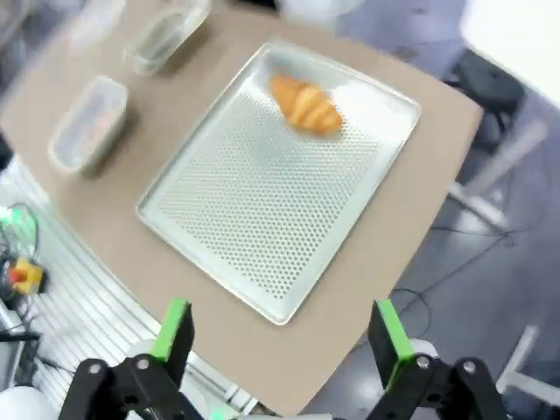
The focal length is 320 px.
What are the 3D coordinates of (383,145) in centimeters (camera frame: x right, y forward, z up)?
(16.0, 46.8, 11.0)

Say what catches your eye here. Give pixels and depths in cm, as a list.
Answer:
- golden croissant (306,103): 45.3 cm
- perforated metal tray (262,220): 46.8 cm

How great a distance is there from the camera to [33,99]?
0.654 m

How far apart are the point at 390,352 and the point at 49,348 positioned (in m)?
0.877

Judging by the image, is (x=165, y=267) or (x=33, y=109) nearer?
(x=165, y=267)

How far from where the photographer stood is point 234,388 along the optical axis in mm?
543

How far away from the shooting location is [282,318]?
1.399ft

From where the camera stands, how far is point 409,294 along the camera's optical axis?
1.215 metres

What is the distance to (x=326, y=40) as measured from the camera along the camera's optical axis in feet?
1.757

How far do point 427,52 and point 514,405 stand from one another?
76.40 inches

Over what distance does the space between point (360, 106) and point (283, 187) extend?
0.189 m

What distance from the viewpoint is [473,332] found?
1.139 meters

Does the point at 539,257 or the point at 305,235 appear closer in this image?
the point at 305,235

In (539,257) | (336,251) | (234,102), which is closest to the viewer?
(336,251)

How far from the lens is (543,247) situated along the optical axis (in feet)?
3.785

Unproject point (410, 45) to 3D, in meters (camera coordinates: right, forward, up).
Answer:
(0.738, 1.512, 0.967)

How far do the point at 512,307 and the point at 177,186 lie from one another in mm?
1458

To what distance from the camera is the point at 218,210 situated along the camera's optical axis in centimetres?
48.2
